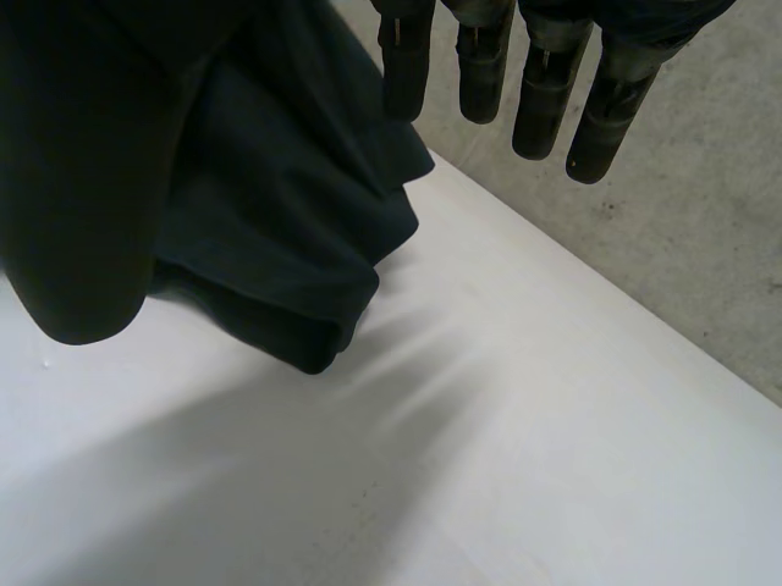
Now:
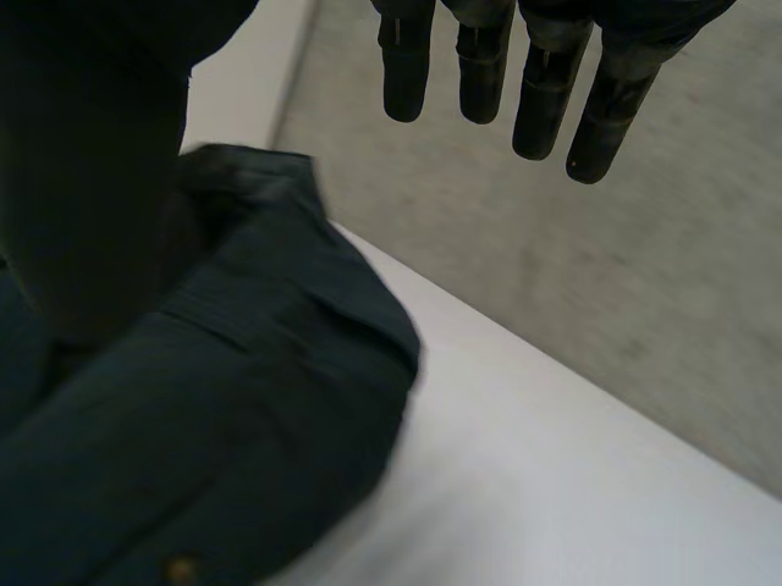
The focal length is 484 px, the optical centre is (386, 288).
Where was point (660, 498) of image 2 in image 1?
[614, 338]
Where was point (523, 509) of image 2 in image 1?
[483, 321]
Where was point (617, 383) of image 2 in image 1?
[585, 246]
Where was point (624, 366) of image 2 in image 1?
[595, 228]
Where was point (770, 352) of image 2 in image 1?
[742, 217]
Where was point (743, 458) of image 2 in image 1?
[693, 321]
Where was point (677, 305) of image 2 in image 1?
[660, 166]
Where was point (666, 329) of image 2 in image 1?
[644, 190]
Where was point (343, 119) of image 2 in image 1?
out of view
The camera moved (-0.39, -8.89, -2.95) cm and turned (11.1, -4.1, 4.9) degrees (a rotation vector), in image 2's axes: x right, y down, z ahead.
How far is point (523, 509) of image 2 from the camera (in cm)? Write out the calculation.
Match in image 1: (483, 321)
Lens distortion: small
Without the rotation = (483, 321) rotated by (-11.1, 4.1, -4.9) degrees = (530, 409)
Parallax in y = 409 - 509 = -100 px
Pixels from centre = 409 - 288 = 121 px
Depth = (focal length * move down - pixels from centre * move ahead) / parallax = (484 * (-8.89) - 121 * (-2.95)) / (-100) = (-4302.76 - (-356.95)) / (-100) = -3945.81 / (-100) = 39.5 cm
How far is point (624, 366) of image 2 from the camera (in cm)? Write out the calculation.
Match in image 1: (595, 228)
Lens distortion: small
Without the rotation = (595, 228) rotated by (-11.1, 4.1, -4.9) degrees = (633, 302)
Parallax in y = 302 - 366 = -64 px
Pixels from centre = 302 - 288 = 14 px
Depth = (focal length * move down - pixels from centre * move ahead) / parallax = (484 * (-8.89) - 14 * (-2.95)) / (-64) = (-4302.76 - (-41.3)) / (-64) = -4261.46 / (-64) = 66.6 cm
